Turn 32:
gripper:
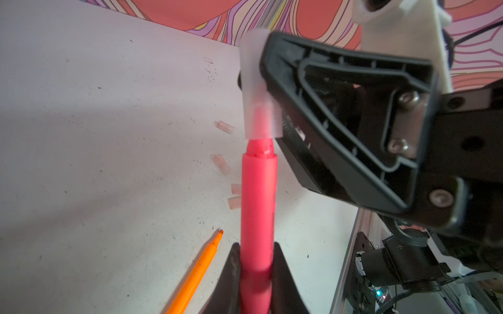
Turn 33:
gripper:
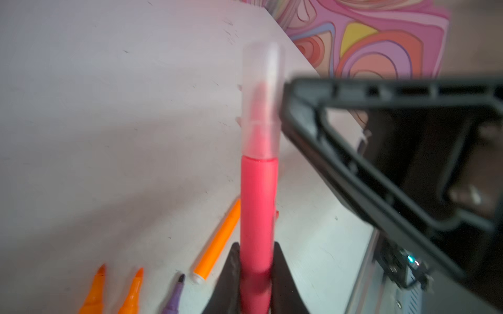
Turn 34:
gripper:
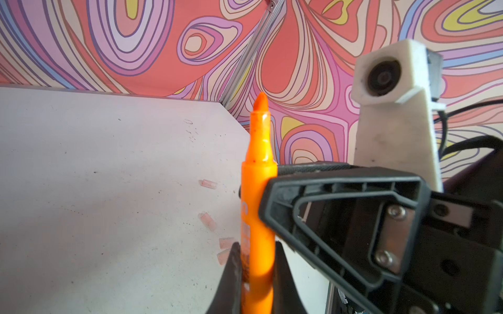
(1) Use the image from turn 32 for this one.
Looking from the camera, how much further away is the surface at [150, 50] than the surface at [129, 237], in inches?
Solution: 7.7 inches.
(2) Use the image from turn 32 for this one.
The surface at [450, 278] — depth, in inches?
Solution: 10.9 inches.
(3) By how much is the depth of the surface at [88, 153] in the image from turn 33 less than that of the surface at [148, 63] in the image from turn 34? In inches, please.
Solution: 12.8 inches.
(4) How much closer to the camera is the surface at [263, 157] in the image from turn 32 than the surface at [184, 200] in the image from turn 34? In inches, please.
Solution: 11.8 inches.
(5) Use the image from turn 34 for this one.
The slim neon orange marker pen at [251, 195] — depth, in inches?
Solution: 2.5 inches.
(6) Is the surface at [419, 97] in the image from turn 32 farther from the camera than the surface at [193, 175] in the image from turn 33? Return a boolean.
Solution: False
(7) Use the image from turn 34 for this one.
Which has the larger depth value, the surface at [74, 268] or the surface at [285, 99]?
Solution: The surface at [285, 99].
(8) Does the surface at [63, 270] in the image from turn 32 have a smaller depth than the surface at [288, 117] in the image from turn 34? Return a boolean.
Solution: True
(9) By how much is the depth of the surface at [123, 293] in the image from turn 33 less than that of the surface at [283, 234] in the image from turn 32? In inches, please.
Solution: 6.5 inches.
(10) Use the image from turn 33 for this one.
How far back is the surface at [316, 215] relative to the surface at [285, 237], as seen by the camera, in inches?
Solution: 1.9 inches.
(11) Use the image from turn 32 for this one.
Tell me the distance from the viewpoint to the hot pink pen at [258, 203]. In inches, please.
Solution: 2.6 inches.
